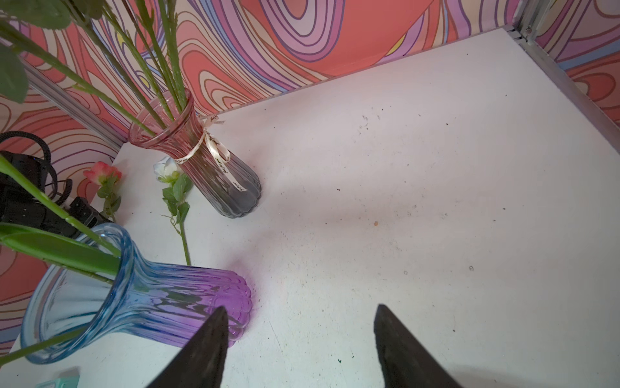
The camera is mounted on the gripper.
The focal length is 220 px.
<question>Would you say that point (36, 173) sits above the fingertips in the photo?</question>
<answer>yep</answer>
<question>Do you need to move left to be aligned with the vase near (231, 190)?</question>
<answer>yep</answer>
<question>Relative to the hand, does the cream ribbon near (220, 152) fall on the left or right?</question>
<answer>left</answer>
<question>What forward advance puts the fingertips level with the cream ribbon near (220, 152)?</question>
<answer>0.263 m</answer>
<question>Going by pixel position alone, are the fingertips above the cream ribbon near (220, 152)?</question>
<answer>nope</answer>
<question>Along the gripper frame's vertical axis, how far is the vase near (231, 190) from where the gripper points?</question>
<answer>0.077 m down</answer>
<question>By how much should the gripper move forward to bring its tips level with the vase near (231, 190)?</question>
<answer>0.275 m</answer>
